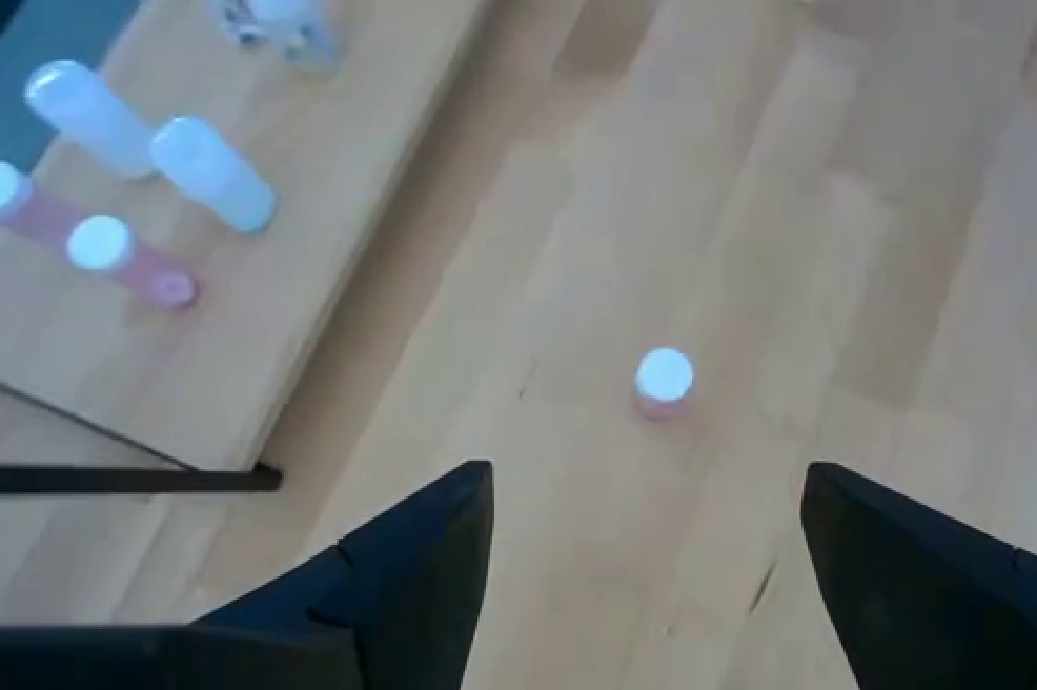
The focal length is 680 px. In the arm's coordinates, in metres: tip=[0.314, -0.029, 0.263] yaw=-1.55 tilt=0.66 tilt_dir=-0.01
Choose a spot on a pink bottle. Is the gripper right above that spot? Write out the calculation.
Pink bottle: at (104, 249)
Spot straight below the gripper: (598, 573)
Error right in the picture: about -0.227 m
Error up in the picture: about 0.140 m
Picture right, in the arm's axes = (cos(yaw), sin(yaw)) = (cos(-1.55), sin(-1.55)) = (0.021, -1.000)
Picture up, in the arm's axes = (-sin(yaw), cos(yaw)) = (1.000, 0.021)
Move = error right * picture right + error up * picture up = -0.227 * (0.021, -1.000) + 0.140 * (1.000, 0.021) = (0.135, 0.230) m
New position = tip + move = (0.314, -0.029) + (0.135, 0.230) = (0.449, 0.201) m
Length of the move = sqrt(0.135^2 + 0.230^2) = 0.267 m
Lined up (within 0.02 m)? 0.267 >= 0.02, so no
